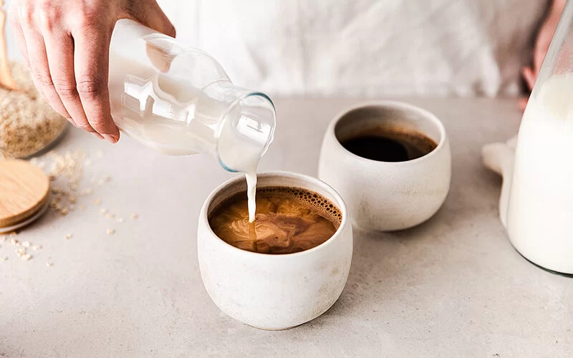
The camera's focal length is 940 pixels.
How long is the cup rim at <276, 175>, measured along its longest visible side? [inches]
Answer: Maybe 3.6 in.
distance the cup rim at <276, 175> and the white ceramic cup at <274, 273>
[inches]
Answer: It's about 3.8 in.
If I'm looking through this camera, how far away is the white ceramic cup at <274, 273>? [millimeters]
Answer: That's 541 mm.
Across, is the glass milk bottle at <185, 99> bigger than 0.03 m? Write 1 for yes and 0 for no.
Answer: 1
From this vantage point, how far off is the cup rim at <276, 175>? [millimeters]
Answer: It's roughly 618 mm from the lens.
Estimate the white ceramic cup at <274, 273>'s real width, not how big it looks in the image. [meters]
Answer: It's about 0.093 m across.
